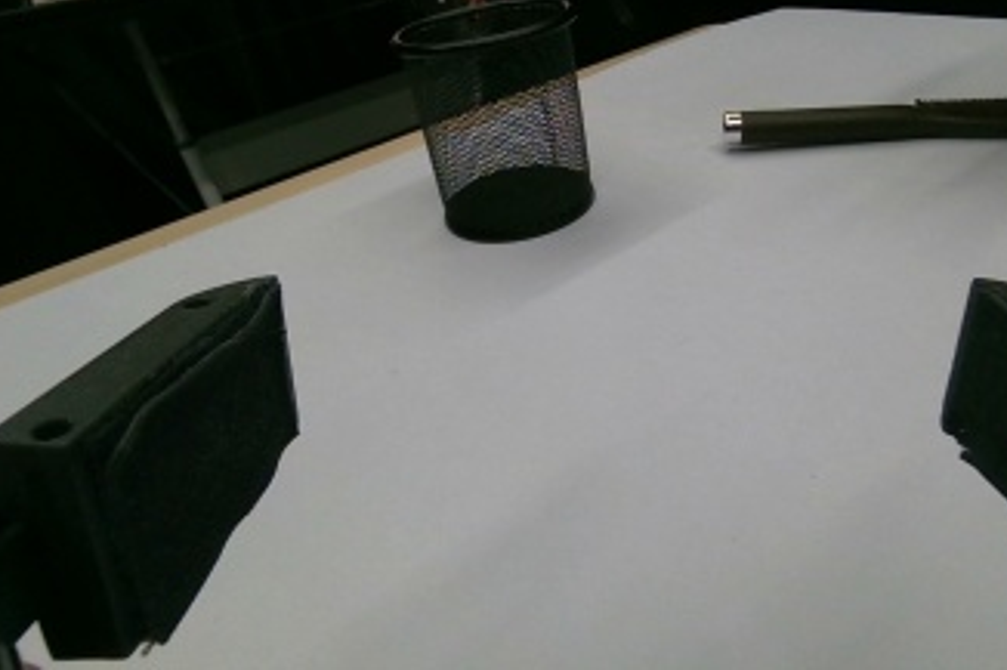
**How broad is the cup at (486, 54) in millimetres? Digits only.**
77

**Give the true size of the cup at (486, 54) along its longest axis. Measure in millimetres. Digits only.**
120

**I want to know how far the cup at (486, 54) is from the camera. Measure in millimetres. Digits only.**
296

